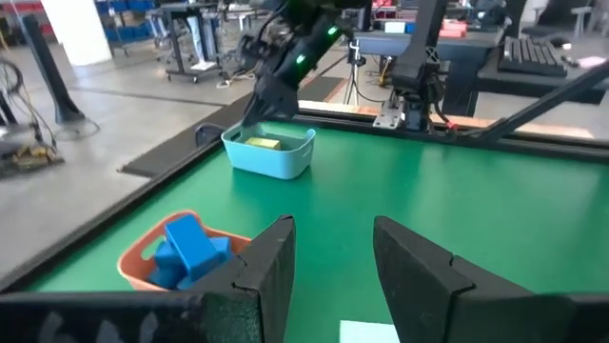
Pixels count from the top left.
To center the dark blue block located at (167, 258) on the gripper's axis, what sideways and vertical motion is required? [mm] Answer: It's 154 mm to the left and 133 mm down.
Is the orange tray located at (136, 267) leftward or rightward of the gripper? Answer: That's left.
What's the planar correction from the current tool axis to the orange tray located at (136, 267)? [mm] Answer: To center the orange tray located at (136, 267) on the tool axis, the gripper moves 184 mm to the left and 139 mm down.
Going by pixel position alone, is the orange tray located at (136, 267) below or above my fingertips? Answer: The orange tray located at (136, 267) appears below the fingertips in the 2D image.
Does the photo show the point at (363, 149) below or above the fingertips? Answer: In the photo, the point at (363, 149) is above the fingertips.
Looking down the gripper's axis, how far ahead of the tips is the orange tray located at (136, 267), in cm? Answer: 16.3 cm along the approach axis.
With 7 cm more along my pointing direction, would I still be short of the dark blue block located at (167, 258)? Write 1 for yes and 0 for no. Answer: 1
